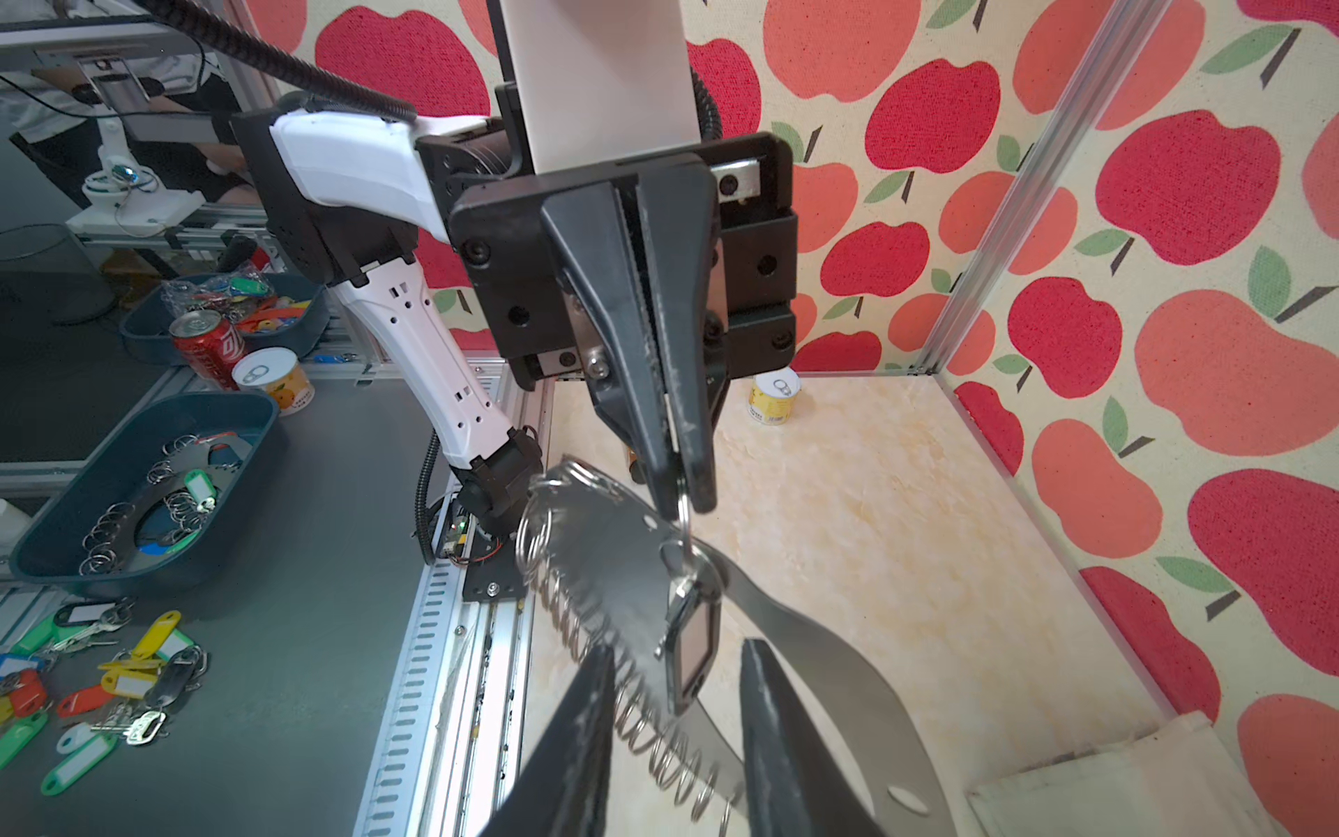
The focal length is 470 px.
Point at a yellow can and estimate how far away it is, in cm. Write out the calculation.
Pixel: (272, 373)
Edges: (256, 351), (290, 413)
Span in pixels = √((290 − 256)² + (413 − 351)²) = 71 px
Physical span ≈ 9.6 cm
Depth = focal length × physical span ÷ span in pixels = 470 × 9.6 ÷ 71 = 63.5 cm
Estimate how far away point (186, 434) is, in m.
0.635
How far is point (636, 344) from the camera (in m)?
0.096
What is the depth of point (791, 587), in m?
0.586
